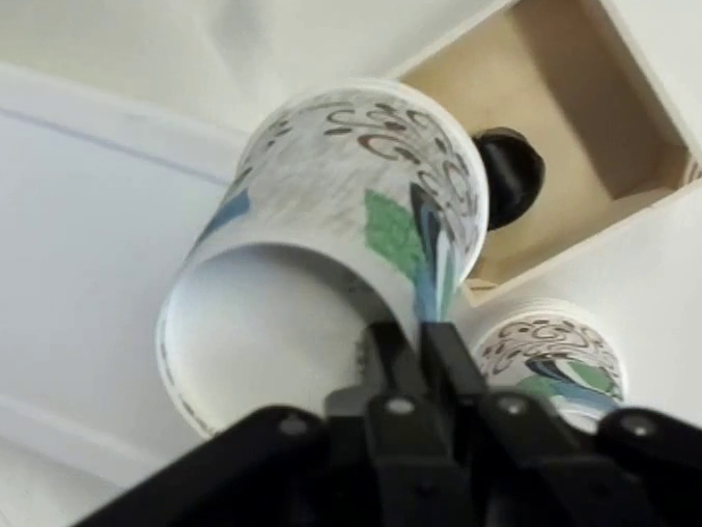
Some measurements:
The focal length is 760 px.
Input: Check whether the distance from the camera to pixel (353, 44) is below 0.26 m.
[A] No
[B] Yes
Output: A
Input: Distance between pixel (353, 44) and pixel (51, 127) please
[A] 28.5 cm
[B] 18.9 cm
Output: B
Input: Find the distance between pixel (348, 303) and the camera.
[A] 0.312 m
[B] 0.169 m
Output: B
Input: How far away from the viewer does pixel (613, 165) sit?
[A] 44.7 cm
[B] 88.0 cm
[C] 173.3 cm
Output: A
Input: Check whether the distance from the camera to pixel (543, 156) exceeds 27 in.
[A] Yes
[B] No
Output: B
